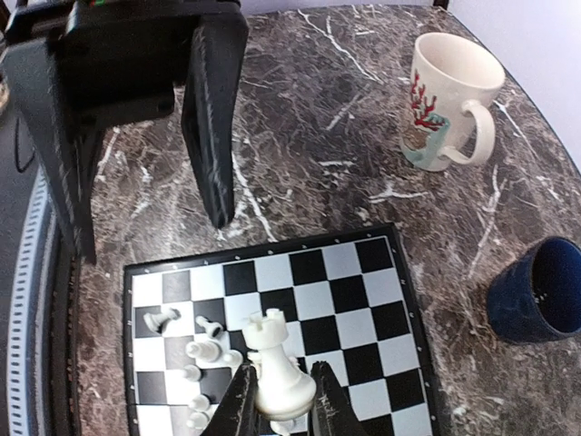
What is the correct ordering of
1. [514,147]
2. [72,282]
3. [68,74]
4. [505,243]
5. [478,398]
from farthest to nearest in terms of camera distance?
1. [514,147]
2. [72,282]
3. [505,243]
4. [478,398]
5. [68,74]

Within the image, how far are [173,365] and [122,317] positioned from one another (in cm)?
7.4

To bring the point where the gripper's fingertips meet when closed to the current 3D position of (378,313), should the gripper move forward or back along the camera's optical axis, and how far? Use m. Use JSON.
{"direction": "forward", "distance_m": 0.162}

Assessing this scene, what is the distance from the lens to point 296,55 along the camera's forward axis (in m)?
0.46

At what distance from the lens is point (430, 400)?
21.5 centimetres

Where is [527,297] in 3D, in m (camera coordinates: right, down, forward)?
(0.192, 0.061, 0.185)

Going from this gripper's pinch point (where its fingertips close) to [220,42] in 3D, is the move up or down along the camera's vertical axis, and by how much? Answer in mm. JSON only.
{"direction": "up", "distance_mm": 119}

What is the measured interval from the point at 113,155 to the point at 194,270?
23.2 cm

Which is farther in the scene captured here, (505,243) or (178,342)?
(505,243)

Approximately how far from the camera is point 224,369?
9.56 inches

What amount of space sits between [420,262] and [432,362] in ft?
0.33

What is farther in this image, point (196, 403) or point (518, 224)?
point (518, 224)

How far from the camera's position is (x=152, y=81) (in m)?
0.13

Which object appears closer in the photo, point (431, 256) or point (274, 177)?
point (431, 256)

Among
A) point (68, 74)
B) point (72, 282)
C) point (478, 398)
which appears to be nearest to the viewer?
point (68, 74)

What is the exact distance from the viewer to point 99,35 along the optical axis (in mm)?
89

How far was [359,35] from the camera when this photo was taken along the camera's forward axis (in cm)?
48.3

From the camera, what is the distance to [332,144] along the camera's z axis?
14.41 inches

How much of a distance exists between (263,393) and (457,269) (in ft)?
0.92

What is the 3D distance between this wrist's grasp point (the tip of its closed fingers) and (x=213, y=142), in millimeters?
83

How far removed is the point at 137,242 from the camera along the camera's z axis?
0.33 metres

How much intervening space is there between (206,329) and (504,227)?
0.34m

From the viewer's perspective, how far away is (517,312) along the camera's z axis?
0.20 meters

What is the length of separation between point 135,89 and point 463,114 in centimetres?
26.3

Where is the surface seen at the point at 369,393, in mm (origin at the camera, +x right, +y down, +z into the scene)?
(72, 145, 224)

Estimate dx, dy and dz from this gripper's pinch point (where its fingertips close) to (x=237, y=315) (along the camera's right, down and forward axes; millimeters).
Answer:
(-40, 34, 171)

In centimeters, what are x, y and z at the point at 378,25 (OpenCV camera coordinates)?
(18.5, -37.0, 50.1)
